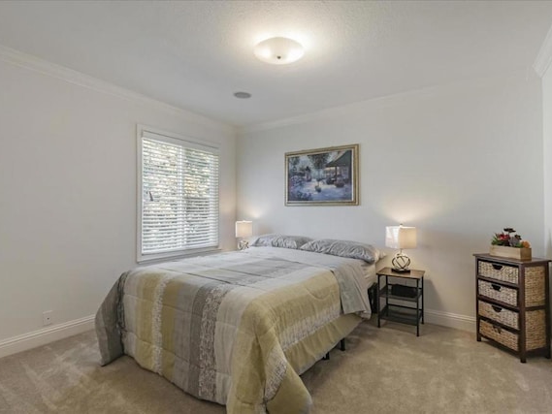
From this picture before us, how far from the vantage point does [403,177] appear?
3496mm

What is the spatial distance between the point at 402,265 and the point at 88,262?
3.49 meters

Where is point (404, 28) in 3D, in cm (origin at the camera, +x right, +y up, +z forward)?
(97, 135, 221)

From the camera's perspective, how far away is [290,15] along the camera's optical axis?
2063 mm

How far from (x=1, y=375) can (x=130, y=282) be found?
3.62 feet

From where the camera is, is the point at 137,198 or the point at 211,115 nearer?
the point at 137,198

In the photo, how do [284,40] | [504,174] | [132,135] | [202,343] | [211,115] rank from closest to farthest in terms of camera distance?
[202,343]
[284,40]
[504,174]
[132,135]
[211,115]

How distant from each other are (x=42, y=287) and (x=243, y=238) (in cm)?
263

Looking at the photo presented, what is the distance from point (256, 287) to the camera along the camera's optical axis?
6.66 ft

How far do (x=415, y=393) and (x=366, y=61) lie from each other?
271 cm

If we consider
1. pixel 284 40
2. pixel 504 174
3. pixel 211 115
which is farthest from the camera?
pixel 211 115

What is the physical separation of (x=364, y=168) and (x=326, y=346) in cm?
231

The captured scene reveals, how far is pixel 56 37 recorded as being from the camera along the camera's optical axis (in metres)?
2.41

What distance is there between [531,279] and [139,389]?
3131 millimetres

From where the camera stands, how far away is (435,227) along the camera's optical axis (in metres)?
3.27

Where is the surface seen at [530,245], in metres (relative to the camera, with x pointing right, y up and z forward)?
(2.38, -0.36, 2.71)

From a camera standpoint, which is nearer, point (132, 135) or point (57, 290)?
point (57, 290)

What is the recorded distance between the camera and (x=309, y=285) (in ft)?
7.35

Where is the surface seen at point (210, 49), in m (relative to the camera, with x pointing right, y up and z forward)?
(-0.56, 1.34, 2.54)

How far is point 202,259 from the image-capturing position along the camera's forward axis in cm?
298

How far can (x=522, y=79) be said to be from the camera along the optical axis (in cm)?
283

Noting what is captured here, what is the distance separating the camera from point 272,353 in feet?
5.30

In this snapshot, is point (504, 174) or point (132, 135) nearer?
point (504, 174)
